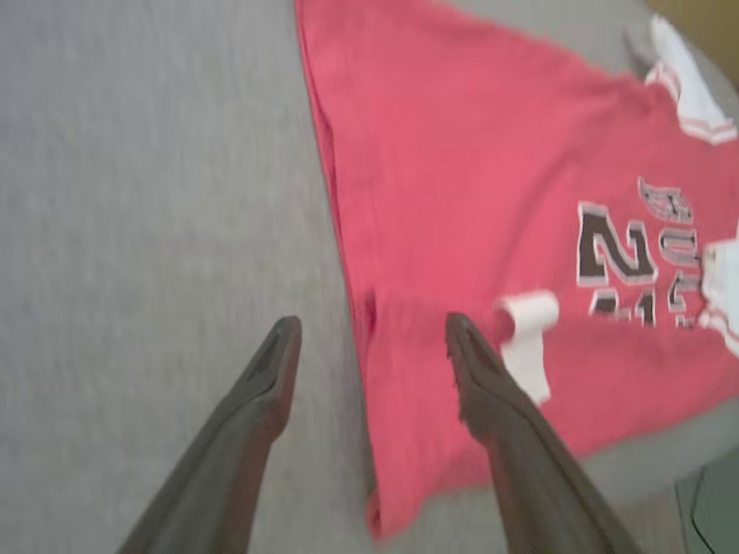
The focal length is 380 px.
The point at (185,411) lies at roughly 121 mm from the camera.
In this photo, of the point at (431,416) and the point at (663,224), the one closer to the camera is the point at (431,416).
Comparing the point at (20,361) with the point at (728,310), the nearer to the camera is the point at (20,361).
